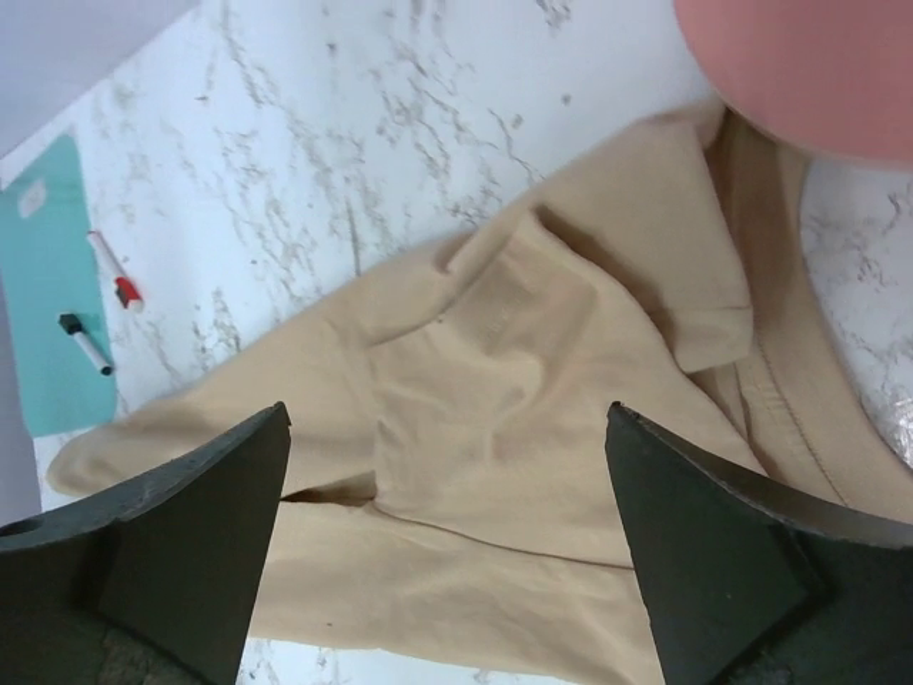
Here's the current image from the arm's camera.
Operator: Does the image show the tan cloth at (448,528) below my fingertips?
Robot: yes
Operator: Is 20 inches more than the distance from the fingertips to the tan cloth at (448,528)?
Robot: yes
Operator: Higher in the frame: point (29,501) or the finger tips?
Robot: the finger tips
